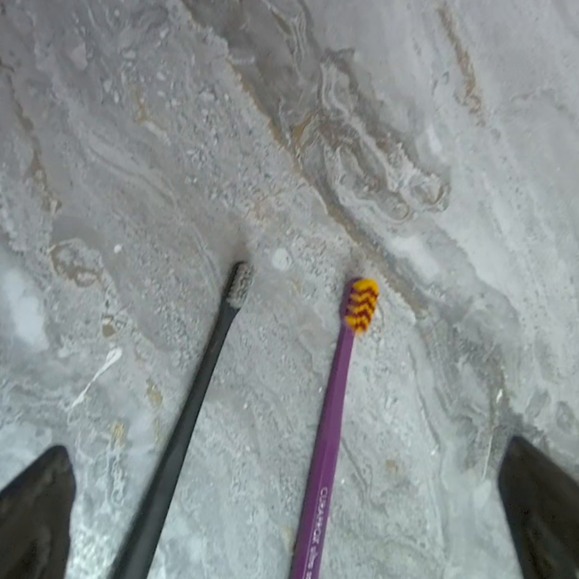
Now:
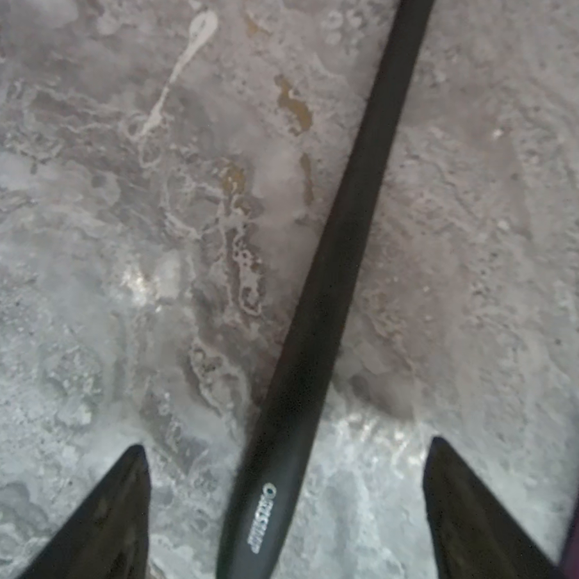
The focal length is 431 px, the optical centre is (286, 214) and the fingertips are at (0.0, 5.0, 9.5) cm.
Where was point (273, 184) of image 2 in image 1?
[139, 432]
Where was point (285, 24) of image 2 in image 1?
[154, 356]
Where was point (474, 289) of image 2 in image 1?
[234, 482]
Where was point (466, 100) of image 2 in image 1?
[233, 391]
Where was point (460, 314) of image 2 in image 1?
[227, 496]
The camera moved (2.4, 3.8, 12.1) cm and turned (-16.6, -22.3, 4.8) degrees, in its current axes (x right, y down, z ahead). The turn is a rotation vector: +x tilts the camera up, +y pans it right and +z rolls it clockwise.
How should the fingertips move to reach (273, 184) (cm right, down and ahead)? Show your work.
Match in image 1: (139, 432)
Lens distortion: small, but non-square pixels can throw off triangulation
Depth by eye ≈ 9.4 cm
Right of the camera = (x − centre x) × depth ÷ focal length = (273 − 286) × 9.4 ÷ 431 = -0.3 cm
Down from the camera = (y − centre y) × depth ÷ focal length = (184 − 214) × 9.4 ÷ 431 = -0.7 cm
Offset = (right, down, depth) − fingertips = (-0.3, -0.7, 9.4) − (0.0, 5.0, 9.5) = (-0.3, -5.7, -0.1) cm
Would the fingertips close on that exact spot? no
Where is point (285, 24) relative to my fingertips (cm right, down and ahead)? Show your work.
Match in image 1: (154, 356)
Lens distortion: small, but non-square pixels can throw off triangulation
Depth by eye ≈ 8.8 cm
Right of the camera ≈ 0.0 cm
Down from the camera ≈ -3.6 cm
Offset = (right, down, depth) − fingertips = (0.0, -3.6, 8.8) − (0.0, 5.0, 9.5) = (0.0, -8.6, -0.7) cm
Would the fingertips close on that exact spot? no
